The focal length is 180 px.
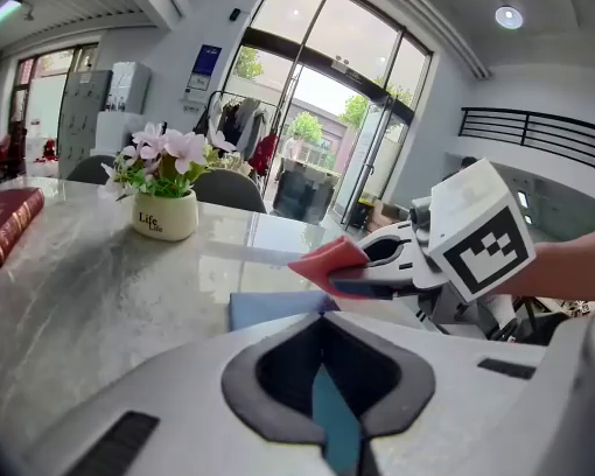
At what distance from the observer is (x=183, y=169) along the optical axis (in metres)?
0.216

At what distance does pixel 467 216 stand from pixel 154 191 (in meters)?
0.383

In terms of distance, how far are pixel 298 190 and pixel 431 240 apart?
2.082m

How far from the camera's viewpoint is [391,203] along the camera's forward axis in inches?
130.67

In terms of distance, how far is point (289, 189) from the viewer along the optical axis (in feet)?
7.087

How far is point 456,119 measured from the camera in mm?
2633

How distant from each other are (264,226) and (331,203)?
10.155ft

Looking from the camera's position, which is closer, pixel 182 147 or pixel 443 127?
pixel 182 147

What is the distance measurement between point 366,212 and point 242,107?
2.789 meters

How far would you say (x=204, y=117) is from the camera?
2088 millimetres

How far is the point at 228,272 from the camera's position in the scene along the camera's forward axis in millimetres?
272

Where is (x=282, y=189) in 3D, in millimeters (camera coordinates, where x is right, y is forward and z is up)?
(-195, 2227, 624)

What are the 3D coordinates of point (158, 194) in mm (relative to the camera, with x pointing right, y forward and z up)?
(-233, 252, 69)

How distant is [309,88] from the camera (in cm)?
248.1

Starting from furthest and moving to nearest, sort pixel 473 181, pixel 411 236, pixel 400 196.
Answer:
pixel 400 196 > pixel 411 236 > pixel 473 181

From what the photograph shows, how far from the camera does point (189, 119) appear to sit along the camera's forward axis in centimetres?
208.2

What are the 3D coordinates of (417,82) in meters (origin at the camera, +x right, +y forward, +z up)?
(2.527, 2.477, 3.404)

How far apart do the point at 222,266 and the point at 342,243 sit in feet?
0.665

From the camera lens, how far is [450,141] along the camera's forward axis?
2881 mm

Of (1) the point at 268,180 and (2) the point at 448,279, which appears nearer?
(2) the point at 448,279

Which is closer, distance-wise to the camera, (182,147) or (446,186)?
(446,186)

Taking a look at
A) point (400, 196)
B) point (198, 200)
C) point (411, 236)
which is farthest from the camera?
point (400, 196)

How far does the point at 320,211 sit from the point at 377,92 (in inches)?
106.02
